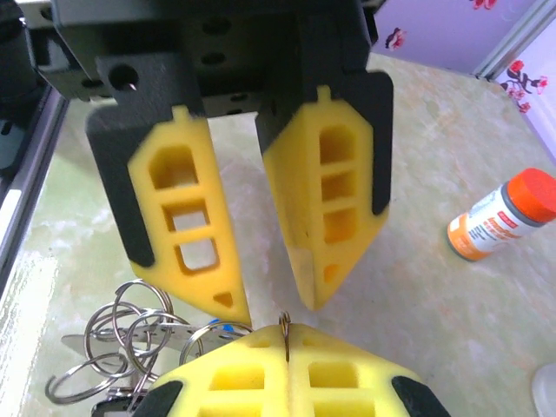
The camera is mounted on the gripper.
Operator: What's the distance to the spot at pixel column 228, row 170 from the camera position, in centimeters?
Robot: 35.1 centimeters
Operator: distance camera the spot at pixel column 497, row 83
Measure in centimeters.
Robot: 71.0 centimeters
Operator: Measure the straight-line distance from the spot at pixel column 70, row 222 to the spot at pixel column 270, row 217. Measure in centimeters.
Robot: 17.3 centimeters
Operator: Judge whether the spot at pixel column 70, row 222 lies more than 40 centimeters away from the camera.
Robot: no
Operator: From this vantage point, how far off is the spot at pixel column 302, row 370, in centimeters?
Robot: 6.7 centimeters
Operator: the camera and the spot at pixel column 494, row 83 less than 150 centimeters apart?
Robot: yes
